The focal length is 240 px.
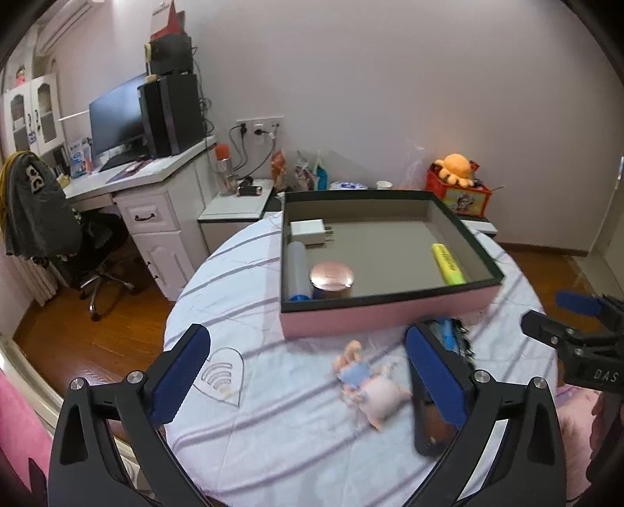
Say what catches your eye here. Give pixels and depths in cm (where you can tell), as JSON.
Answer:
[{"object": "round pink tin", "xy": [332, 275], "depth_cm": 24.9}, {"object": "small doll", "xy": [367, 386], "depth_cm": 18.1}, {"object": "white charger", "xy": [308, 232], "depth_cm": 35.8}, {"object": "yellow highlighter", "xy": [449, 263], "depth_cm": 30.7}, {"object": "striped sheet", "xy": [296, 441], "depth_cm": 16.5}, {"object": "clear tube", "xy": [298, 269]}]

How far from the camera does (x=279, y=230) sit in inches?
16.03

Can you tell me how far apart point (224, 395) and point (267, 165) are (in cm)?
118.8

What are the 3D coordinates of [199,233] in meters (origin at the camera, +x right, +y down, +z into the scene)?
(-0.495, -0.106, 1.031)

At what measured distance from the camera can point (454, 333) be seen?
0.744ft

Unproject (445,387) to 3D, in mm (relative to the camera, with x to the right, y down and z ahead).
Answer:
(51, 48, 67)

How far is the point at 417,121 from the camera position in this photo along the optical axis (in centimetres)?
97.7

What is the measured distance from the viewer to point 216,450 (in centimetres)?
15.3

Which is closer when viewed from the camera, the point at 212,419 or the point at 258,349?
the point at 212,419

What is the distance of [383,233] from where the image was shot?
393 millimetres

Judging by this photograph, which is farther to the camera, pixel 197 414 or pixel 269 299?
pixel 269 299

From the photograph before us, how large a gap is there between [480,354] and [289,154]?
3.903 ft

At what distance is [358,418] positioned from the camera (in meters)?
0.18

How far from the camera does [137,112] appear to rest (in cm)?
84.2

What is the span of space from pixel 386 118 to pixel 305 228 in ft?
3.20

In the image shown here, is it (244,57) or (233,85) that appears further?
(233,85)

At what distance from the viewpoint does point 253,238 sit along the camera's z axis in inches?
15.34

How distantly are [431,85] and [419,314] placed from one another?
1.19 meters
